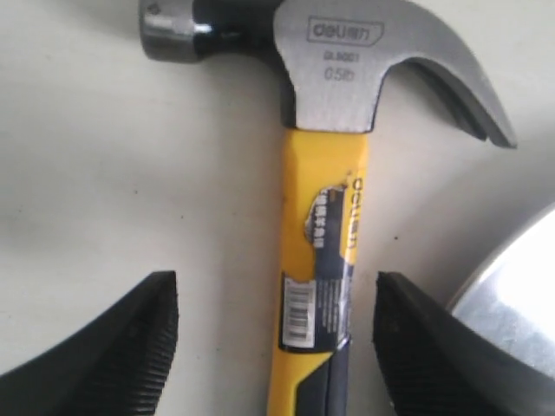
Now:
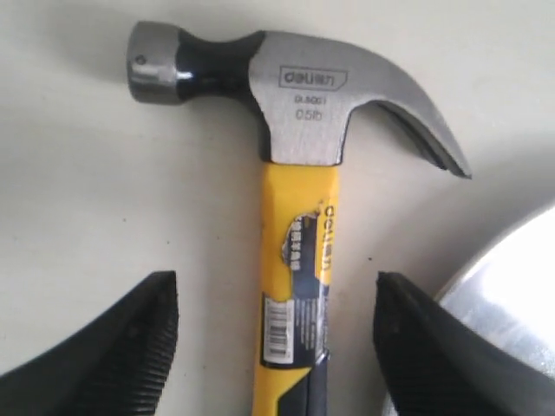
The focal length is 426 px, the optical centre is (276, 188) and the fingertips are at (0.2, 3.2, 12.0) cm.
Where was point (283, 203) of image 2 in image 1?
[308, 174]
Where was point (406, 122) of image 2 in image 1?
[444, 85]
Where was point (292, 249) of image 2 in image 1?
[316, 225]
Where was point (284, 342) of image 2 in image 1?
[305, 325]
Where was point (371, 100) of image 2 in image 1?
[409, 57]
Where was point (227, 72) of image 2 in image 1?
[250, 24]
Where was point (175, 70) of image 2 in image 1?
[192, 22]
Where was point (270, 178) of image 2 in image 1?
[294, 147]
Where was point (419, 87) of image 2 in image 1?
[463, 42]
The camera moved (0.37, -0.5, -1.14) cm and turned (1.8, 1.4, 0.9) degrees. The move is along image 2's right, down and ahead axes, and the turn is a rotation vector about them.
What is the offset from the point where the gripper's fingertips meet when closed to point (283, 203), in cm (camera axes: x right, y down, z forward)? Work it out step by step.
In image 1: (308, 174)
Lens distortion: small
With the camera's turn undone = (308, 174) rotated by (-1.8, -1.4, -0.9) degrees = (297, 187)
Disparity in y = 187 - 203 = -16 px
Pixels from centre = 187 - 188 = -1 px
Depth = (focal length * move down - pixels from centre * move ahead) / disparity = (426 * (-0.5) - (-1) * (-1.14)) / (-16) = (-213 - 1.14) / (-16) = -214.14 / (-16) = 13.4 cm
Right of the camera = (x - centre x) * depth / focal length = (283 - 276) * 13.4 / 426 = 0.2 cm
Down from the camera = (y - centre y) * depth / focal length = (203 - 188) * 13.4 / 426 = 0.5 cm
From the fingertips = (right, down, depth) - fingertips = (0.2, 0.5, 13.4) - (0.2, 3.2, 12.0) = (0.0, -2.7, 1.4) cm
Between the fingers? no
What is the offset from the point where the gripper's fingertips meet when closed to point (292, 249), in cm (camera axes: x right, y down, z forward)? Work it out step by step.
In image 1: (316, 225)
Lens distortion: small
With the camera's turn undone = (316, 225) rotated by (-1.8, -1.4, -0.9) degrees = (306, 238)
Disparity in x = 306 - 292 = 14 px
Pixels from centre = 306 - 276 = 30 px
Depth = (focal length * move right - pixels from centre * move ahead) / disparity = (426 * 0.37 - 30 * (-1.14)) / 14 = (157.62 - (-34.2)) / 14 = 191.82 / 14 = 13.7 cm
Right of the camera = (x - centre x) * depth / focal length = (292 - 276) * 13.7 / 426 = 0.5 cm
Down from the camera = (y - centre y) * depth / focal length = (249 - 188) * 13.7 / 426 = 2.0 cm
From the fingertips = (right, down, depth) - fingertips = (0.5, 2.0, 13.7) - (0.2, 3.2, 12.0) = (0.3, -1.2, 1.7) cm
Between the fingers? no
